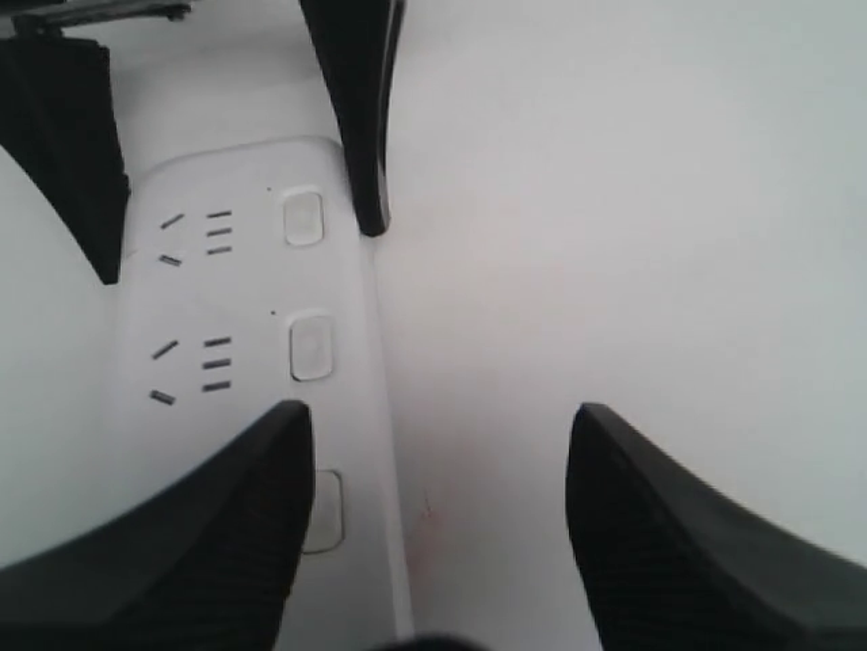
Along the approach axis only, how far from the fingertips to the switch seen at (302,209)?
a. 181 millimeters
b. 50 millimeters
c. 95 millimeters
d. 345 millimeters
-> c
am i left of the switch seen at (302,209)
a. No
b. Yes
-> a
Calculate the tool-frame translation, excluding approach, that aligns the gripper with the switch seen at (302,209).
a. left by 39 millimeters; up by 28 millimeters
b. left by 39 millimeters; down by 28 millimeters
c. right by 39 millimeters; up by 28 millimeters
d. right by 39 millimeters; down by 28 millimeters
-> a
